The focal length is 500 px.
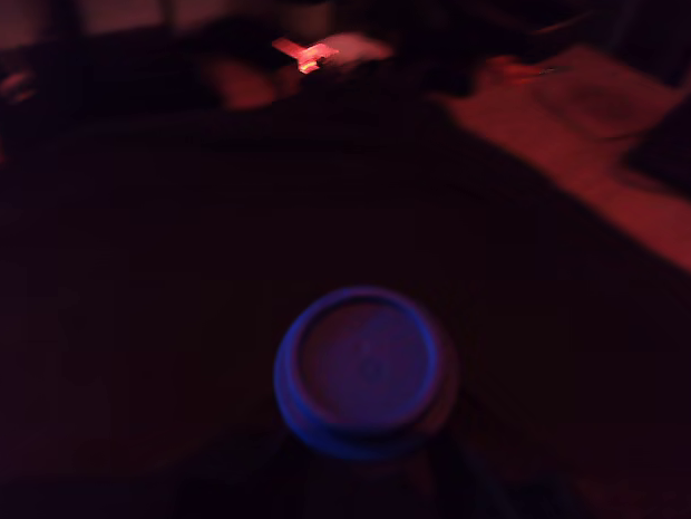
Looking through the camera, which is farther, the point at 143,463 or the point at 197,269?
the point at 197,269

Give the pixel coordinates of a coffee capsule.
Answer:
[363,365]

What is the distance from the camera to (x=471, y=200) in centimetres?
37.8

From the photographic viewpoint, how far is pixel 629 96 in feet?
1.69

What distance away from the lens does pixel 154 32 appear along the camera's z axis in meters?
0.53

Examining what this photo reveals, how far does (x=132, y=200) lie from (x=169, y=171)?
36 mm

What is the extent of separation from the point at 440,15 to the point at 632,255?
340 millimetres

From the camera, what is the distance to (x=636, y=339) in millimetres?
306

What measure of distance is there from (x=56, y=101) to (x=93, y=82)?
4.0cm

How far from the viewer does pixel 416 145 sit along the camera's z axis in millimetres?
410

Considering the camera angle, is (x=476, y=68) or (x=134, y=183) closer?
(x=134, y=183)

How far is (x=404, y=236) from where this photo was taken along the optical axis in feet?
1.15

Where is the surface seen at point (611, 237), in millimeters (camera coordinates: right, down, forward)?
(192, -16, 366)

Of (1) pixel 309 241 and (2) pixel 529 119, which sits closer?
(1) pixel 309 241

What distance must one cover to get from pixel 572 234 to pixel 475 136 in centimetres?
12.5

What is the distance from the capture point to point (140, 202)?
1.140 feet

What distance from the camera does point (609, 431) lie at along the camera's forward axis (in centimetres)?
26.5

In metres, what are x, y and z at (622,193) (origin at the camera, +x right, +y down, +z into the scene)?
(0.224, -0.053, 0.410)
